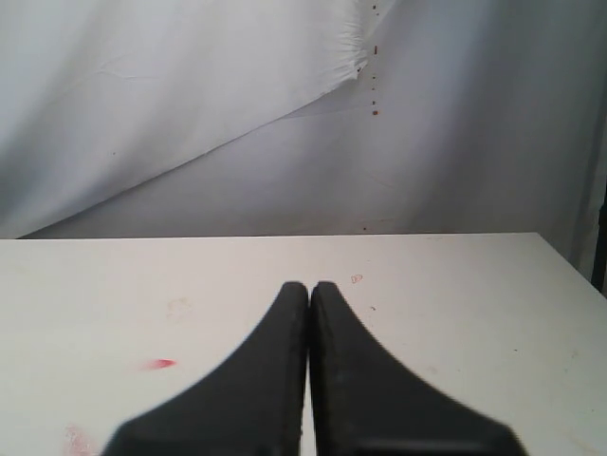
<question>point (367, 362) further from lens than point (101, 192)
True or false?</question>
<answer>False.</answer>
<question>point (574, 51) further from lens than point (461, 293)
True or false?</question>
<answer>True.</answer>
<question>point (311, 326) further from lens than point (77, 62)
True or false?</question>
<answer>False.</answer>
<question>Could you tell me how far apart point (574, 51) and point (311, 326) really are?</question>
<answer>92.2 cm.</answer>
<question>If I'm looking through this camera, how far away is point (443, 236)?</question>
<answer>70.7 cm.</answer>
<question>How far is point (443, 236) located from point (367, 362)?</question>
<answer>66.1 cm.</answer>
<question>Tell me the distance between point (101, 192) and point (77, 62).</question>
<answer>26.8 cm.</answer>
